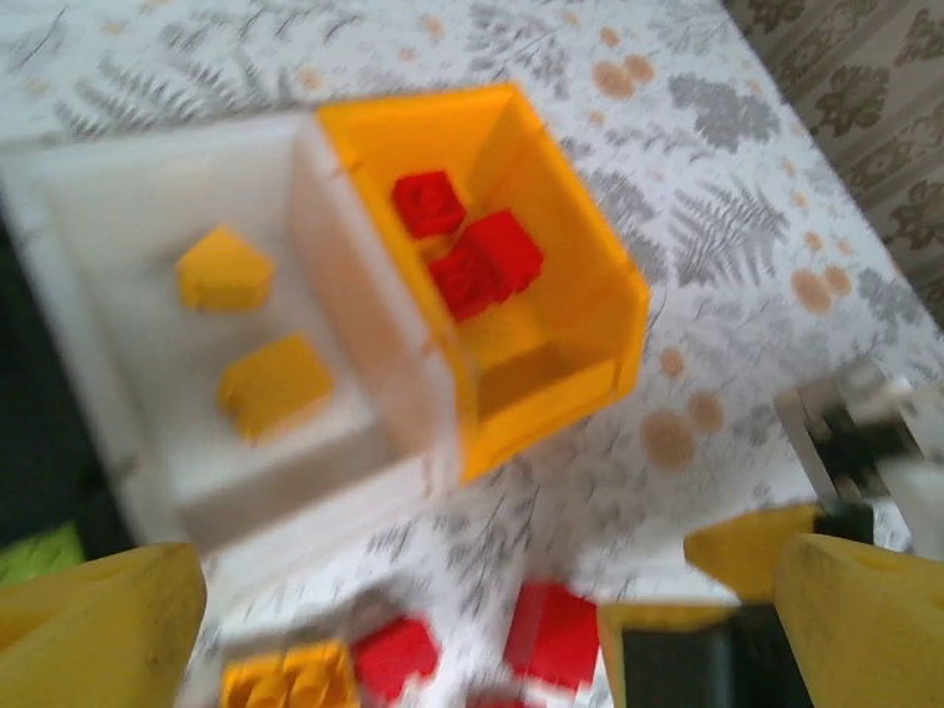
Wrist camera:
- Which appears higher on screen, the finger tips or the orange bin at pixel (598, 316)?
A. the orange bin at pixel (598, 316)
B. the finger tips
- A. the orange bin at pixel (598, 316)
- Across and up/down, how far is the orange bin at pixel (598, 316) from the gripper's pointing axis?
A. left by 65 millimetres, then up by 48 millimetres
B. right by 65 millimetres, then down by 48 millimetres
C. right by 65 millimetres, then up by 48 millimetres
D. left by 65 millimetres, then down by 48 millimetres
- B. right by 65 millimetres, then down by 48 millimetres
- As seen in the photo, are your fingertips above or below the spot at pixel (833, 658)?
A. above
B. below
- A. above
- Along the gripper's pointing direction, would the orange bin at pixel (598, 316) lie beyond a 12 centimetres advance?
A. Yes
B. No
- A. Yes
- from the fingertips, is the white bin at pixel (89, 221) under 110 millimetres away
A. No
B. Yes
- A. No
